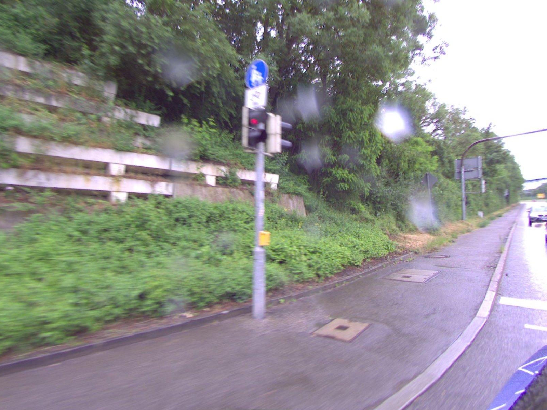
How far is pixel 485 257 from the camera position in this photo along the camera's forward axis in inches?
386

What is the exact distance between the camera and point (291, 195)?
10.7 metres

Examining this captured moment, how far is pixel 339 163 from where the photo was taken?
13.0 meters

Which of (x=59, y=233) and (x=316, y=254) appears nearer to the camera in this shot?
(x=59, y=233)

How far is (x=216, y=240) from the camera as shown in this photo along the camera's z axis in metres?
6.88

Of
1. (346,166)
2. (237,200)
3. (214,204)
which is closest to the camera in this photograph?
(214,204)

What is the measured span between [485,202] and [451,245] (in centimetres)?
2975

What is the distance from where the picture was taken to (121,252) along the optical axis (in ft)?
18.6

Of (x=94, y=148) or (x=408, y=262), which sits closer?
(x=94, y=148)

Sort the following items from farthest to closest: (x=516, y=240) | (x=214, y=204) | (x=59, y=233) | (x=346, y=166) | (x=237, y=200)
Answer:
(x=516, y=240), (x=346, y=166), (x=237, y=200), (x=214, y=204), (x=59, y=233)

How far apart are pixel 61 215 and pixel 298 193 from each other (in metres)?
6.88

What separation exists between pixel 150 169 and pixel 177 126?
192cm

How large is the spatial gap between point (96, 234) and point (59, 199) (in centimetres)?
113

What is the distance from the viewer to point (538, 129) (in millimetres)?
22355

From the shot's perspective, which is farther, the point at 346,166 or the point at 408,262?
the point at 346,166

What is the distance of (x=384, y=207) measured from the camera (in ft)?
47.2

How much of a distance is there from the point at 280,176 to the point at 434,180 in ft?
41.4

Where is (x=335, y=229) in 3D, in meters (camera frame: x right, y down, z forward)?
(1.74, 0.66, 9.66)

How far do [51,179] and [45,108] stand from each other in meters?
1.65

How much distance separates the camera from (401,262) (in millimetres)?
9330

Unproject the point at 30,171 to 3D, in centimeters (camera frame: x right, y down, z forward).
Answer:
(-430, -57, 582)

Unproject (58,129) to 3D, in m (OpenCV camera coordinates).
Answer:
(-4.13, -1.39, 6.30)

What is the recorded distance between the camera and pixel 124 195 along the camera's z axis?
693cm
